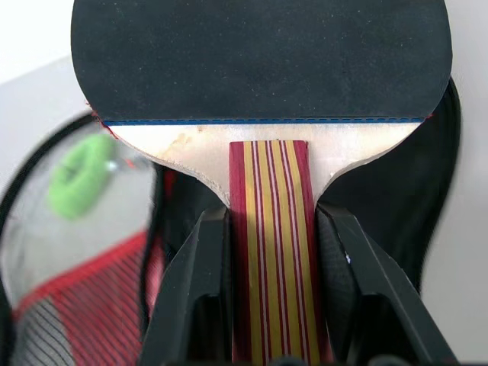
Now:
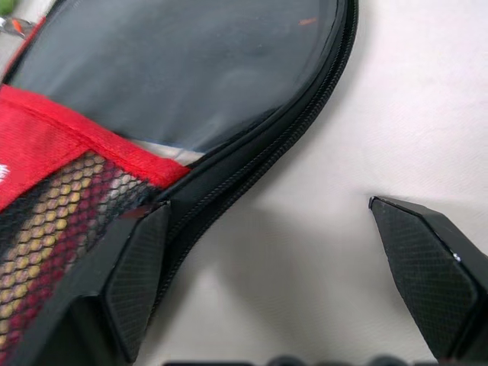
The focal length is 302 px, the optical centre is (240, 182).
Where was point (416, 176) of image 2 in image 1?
out of view
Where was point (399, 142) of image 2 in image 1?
out of view
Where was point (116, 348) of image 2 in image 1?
on the gripper
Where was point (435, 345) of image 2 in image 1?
on the gripper
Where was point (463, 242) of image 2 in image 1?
on the gripper
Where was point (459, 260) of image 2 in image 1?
on the gripper
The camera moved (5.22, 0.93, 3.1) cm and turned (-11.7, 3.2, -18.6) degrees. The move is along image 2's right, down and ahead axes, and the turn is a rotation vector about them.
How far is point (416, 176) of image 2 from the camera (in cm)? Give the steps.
In image 1: out of view, so can't triangulate
Estimated depth ≈ 10.2 cm
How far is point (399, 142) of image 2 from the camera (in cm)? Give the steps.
In image 1: out of view, so can't triangulate
Estimated depth ≈ 10.8 cm
